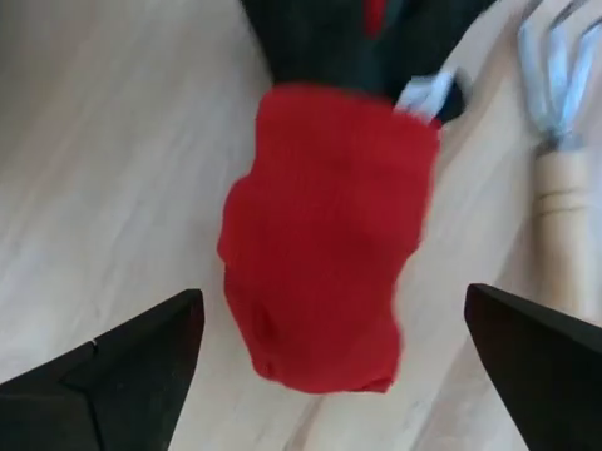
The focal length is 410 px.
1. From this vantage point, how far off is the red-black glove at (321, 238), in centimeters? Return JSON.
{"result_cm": 11.1}
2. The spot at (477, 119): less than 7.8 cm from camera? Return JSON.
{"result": false}
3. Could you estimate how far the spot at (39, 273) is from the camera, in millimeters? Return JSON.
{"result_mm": 142}
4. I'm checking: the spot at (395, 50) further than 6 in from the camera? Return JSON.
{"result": false}
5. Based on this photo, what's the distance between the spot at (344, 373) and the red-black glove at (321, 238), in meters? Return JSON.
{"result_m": 0.041}
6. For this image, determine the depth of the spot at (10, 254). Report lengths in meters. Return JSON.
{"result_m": 0.141}
